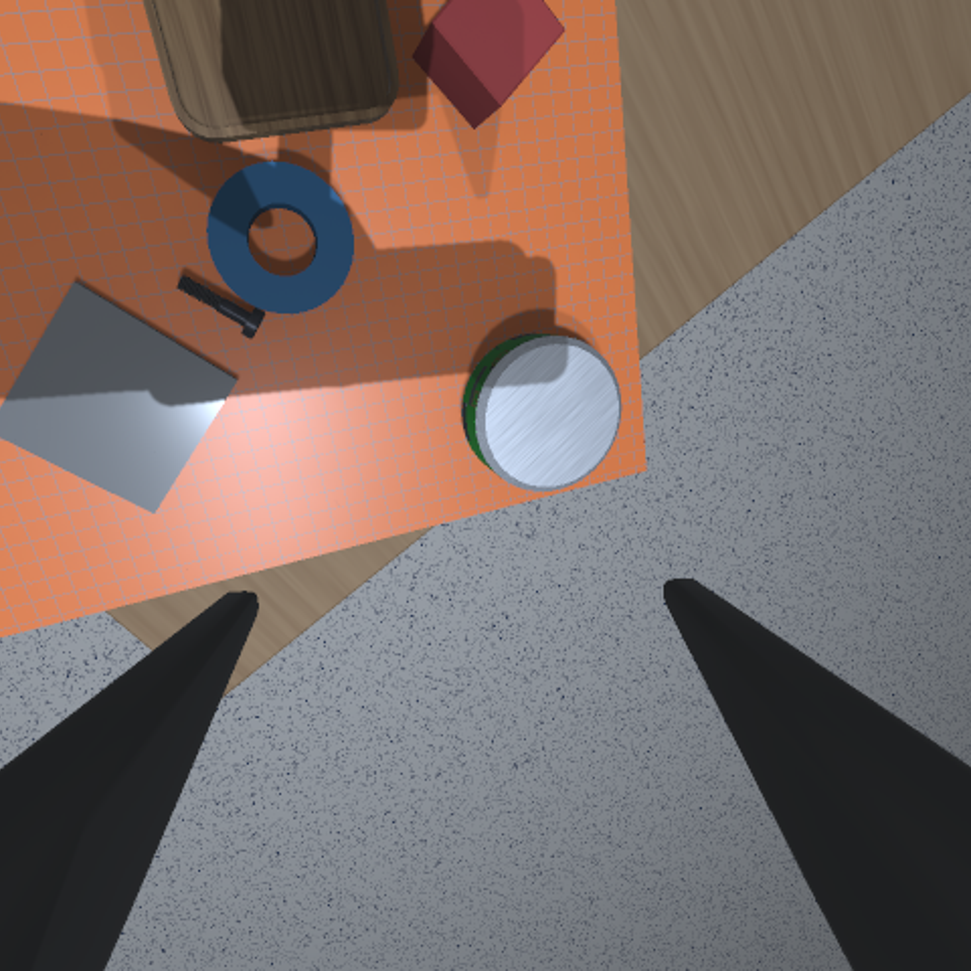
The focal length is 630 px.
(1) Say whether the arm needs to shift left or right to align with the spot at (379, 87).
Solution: Left.
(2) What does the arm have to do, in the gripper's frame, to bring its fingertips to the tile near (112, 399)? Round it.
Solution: 0.17 m to the left / 0.00 m up / 0.18 m forward.
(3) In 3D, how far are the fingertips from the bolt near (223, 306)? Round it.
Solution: 0.23 m.
